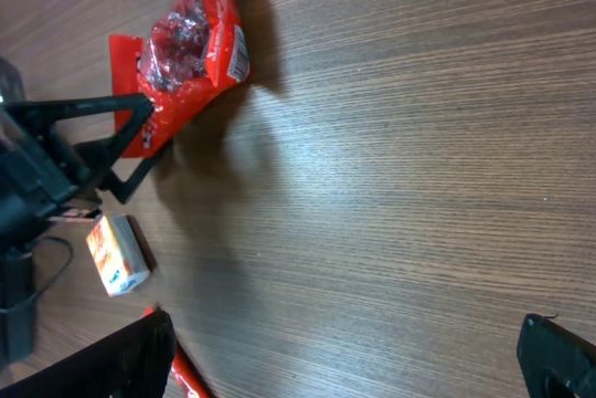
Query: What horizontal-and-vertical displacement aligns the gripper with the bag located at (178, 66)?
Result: Move 5.2 in to the left and 1.9 in up.
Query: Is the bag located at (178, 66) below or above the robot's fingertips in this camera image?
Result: In the camera image, the bag located at (178, 66) is above the robot's fingertips.
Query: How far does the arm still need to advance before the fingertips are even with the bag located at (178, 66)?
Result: It's 8.7 in.
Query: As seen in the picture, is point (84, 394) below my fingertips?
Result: Yes.
